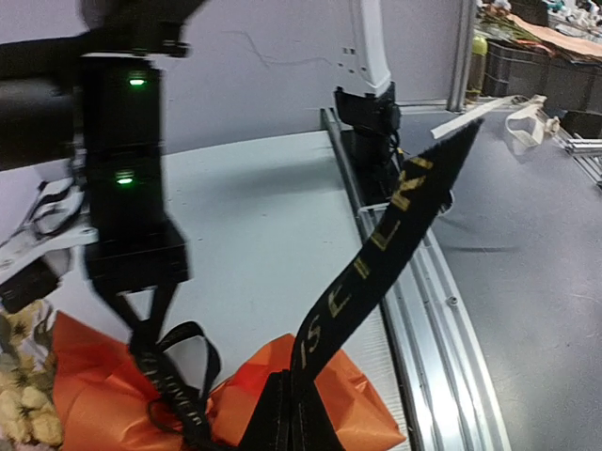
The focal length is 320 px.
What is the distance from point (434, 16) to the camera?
50.3cm

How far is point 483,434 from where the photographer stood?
0.222 m

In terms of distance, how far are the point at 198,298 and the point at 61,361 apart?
0.189 meters

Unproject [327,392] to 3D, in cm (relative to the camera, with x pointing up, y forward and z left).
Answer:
(-14.4, 24.0, -2.9)

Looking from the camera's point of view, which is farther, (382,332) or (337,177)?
(337,177)

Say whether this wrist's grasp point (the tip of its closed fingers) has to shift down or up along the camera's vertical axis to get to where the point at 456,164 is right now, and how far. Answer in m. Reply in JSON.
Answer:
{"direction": "up", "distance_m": 0.063}

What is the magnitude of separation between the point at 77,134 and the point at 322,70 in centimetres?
53.6

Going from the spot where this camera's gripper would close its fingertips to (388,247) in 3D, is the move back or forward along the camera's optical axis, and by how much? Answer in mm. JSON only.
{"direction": "back", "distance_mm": 26}

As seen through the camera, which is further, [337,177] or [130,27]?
[337,177]

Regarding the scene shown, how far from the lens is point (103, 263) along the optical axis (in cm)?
16.0

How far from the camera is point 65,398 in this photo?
7.89 inches

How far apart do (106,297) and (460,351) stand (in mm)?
329

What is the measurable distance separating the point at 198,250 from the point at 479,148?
53.0 cm

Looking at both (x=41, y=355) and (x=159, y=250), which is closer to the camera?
(x=159, y=250)

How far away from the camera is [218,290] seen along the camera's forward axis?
1.302 feet

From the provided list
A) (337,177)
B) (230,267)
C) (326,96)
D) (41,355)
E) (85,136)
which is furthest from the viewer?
(326,96)

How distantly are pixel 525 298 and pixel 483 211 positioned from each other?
0.500 ft

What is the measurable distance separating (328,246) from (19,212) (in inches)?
28.86

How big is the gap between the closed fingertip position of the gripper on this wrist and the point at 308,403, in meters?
0.023

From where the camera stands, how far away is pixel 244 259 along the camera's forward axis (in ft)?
1.405

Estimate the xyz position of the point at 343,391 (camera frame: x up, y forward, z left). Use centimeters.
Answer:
(-14.0, 23.3, -4.1)

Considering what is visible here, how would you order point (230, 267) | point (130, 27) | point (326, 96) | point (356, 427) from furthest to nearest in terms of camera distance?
point (326, 96) → point (230, 267) → point (356, 427) → point (130, 27)

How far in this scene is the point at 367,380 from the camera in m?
0.283

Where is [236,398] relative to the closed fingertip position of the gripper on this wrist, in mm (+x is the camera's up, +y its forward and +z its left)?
(-101, 148, 48)

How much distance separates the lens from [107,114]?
152mm

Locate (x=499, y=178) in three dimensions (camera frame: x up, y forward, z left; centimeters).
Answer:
(7.2, 47.1, -35.7)

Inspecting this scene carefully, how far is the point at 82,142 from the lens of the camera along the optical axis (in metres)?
0.152
